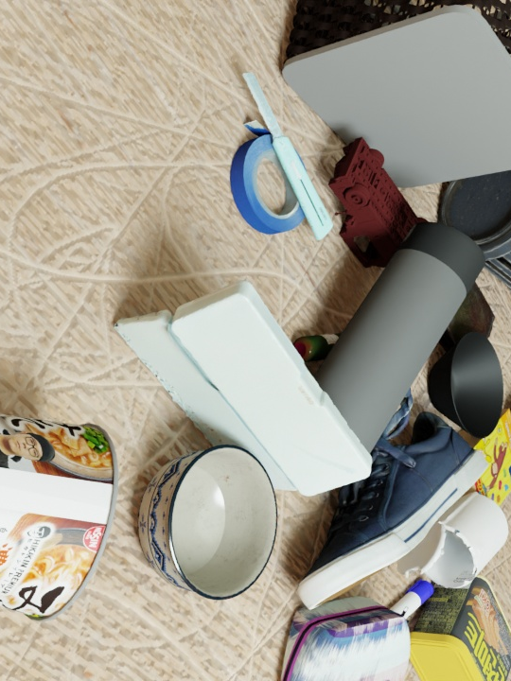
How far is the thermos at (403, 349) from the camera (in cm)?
82.6
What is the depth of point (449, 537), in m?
0.903
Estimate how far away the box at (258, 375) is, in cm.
67.0
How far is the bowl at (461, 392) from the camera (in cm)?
101.7
